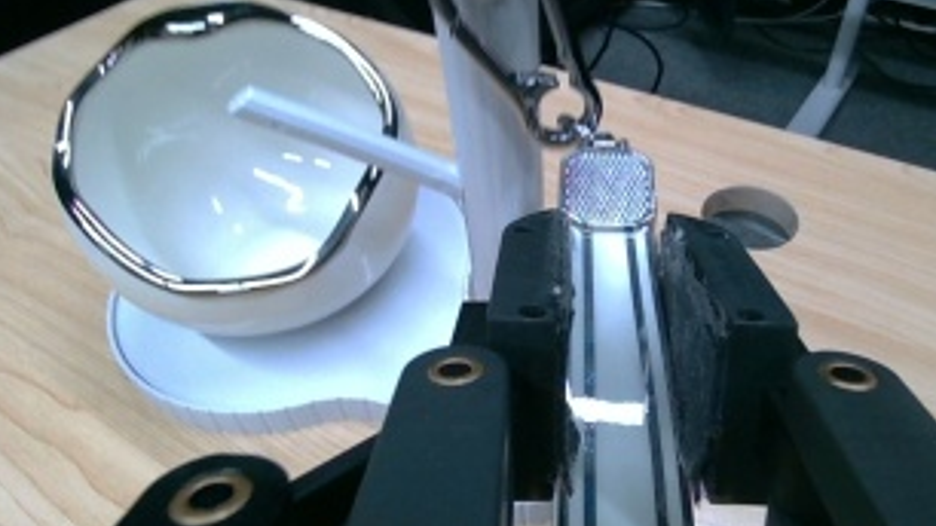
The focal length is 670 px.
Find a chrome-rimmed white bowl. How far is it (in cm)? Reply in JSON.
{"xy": [243, 227], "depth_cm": 30.1}
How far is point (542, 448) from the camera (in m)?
0.081
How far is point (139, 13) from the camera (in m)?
0.540
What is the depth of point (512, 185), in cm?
13.2
